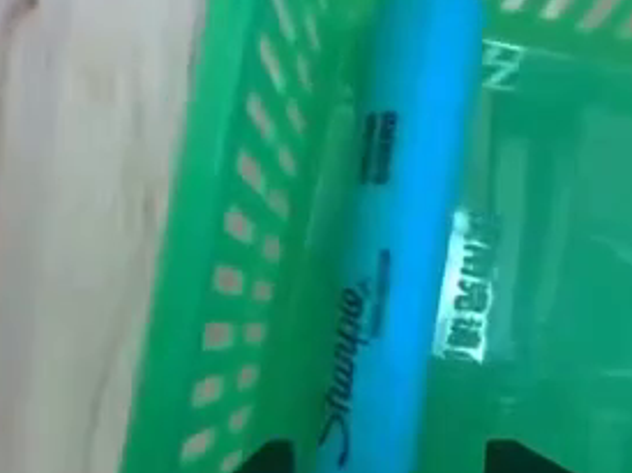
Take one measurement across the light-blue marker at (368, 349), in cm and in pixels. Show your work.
True span ≈ 1.5 cm
Edges: (335, 344), (428, 358)
Span in the image = √((428 - 335)² + (358 - 344)²) = 94 px
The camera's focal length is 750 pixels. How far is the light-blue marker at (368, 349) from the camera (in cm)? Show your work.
Depth = focal length · true span / span in the image = 750 · 1.5 / 94 = 12.0 cm
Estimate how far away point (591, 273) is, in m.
0.139
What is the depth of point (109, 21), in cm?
13.6
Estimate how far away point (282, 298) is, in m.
0.134
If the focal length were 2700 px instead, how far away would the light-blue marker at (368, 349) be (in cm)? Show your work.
Depth = focal length · true span / span in the image = 2700 · 1.5 / 94 = 43.1 cm
